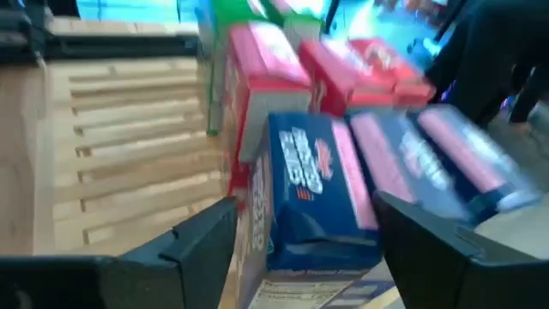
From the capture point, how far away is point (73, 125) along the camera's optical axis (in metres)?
0.253

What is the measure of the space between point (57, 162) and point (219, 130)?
0.135 m

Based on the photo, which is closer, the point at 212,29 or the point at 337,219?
the point at 337,219

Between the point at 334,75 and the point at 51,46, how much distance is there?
2.082ft

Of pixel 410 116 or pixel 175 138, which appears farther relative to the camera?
pixel 175 138

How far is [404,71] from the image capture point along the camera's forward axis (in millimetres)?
188

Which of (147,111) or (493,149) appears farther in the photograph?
(147,111)

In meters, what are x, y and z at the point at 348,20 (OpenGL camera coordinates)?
(0.846, 1.643, -3.380)

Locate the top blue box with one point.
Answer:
[313,185]

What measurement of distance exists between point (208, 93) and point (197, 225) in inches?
8.07

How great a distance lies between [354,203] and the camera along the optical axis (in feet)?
0.340

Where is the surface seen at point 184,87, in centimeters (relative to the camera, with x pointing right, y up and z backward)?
(-11.1, 7.8, -32.5)

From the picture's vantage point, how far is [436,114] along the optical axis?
0.155 m

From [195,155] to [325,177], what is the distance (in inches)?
7.06

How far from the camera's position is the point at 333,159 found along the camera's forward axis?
11.8 centimetres

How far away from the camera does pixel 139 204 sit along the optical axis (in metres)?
0.217

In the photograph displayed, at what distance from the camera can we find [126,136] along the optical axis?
258 mm

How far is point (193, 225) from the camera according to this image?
0.074 meters
